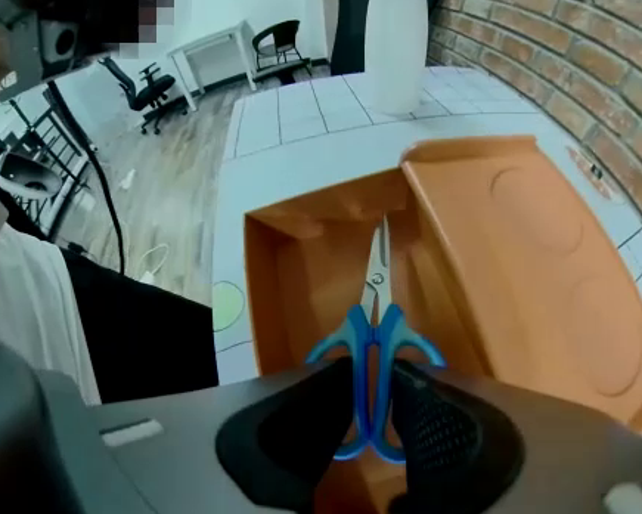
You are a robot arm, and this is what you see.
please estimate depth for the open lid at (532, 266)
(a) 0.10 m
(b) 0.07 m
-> (a)
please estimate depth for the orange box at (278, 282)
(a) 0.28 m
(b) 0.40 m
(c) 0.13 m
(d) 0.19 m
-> (d)
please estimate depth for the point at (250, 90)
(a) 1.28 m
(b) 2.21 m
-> (b)
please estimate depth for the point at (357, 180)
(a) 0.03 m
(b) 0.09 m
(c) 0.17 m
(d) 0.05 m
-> (c)
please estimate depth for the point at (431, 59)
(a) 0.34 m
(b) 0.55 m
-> (b)
